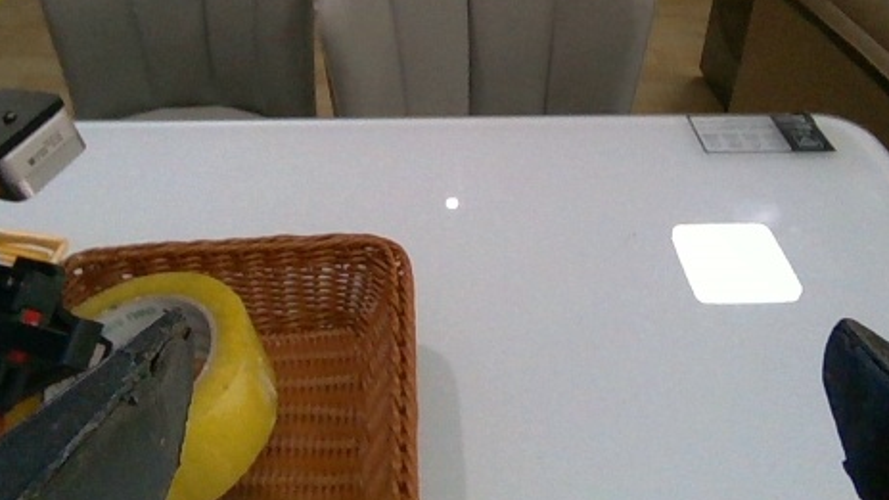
### Please estimate the fingertips' distance from the basket at x=353, y=464. (in m) Answer in JSON.
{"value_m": 0.382}

### How far in the gripper's pointing direction does the tape at x=228, y=389 lie beyond the fingertips? (in m) Answer in JSON.
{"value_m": 0.195}

### To aim the TCP right at the tape at x=228, y=389, is that up or down in the image? Answer in JSON.
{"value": "down"}

### Looking at the image, is the tape at x=228, y=389 situated on the gripper's left or right? Answer in JSON.
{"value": "left"}

